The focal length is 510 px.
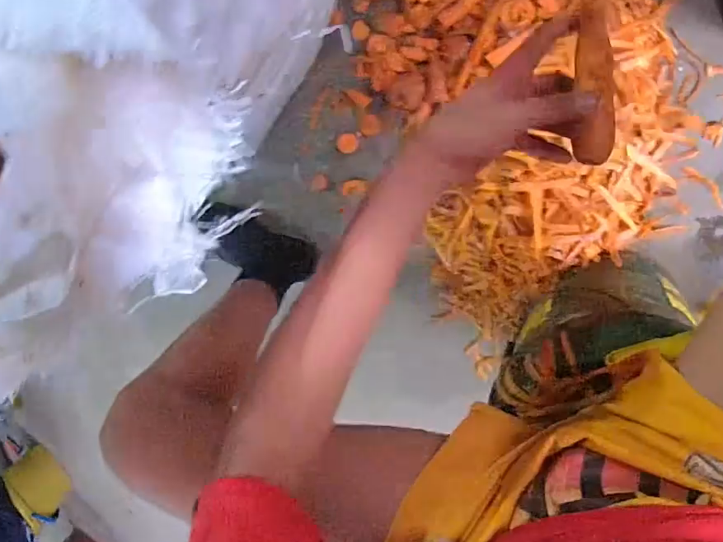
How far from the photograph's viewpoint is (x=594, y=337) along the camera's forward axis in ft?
1.45

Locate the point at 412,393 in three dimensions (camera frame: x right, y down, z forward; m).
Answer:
(0.083, 0.214, 0.875)

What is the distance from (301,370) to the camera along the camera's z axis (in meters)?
0.32

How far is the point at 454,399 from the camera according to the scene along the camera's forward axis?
0.85m

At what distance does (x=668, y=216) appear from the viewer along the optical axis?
0.62 metres

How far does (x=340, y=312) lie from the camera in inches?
13.19

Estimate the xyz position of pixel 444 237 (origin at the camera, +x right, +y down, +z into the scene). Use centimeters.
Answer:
(12.2, -4.9, 74.3)

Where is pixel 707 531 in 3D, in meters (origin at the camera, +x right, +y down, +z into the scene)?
(0.221, 0.186, 0.256)

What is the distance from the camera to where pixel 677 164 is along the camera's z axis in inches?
22.89

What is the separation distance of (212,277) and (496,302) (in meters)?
0.52

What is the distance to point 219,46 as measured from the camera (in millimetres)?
373

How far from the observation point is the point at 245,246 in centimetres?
87.5

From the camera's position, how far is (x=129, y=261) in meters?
0.34
